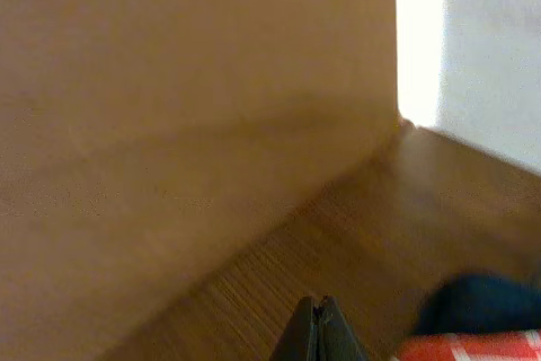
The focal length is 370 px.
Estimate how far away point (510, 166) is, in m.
0.307
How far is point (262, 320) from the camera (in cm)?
24.3
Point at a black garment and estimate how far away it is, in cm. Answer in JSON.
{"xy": [482, 304], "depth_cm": 16.5}
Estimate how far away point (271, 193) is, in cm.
28.1
